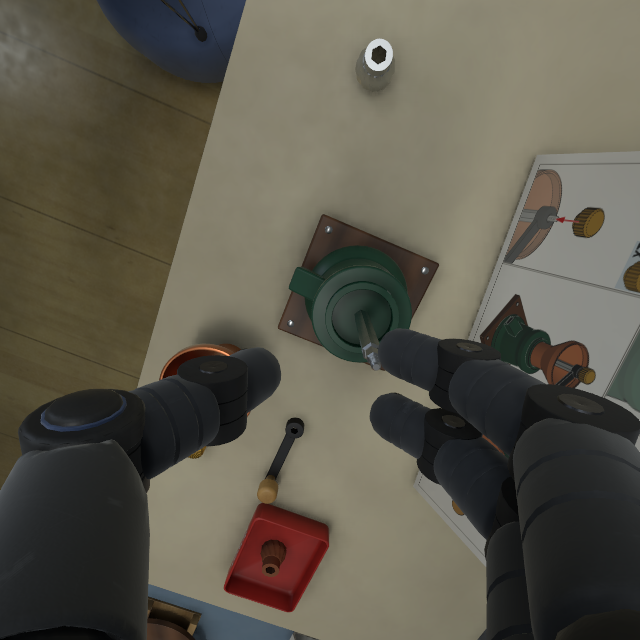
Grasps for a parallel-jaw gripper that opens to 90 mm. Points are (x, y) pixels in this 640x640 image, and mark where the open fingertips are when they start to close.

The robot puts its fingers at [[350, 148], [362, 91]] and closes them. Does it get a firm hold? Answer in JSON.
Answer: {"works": false, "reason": "misses"}

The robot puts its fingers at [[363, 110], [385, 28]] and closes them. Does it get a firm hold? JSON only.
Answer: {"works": true}

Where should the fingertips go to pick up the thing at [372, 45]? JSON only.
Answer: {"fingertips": [[334, 74], [417, 61]]}

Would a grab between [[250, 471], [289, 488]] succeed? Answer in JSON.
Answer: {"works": true}

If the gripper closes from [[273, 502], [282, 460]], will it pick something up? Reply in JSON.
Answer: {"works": true}

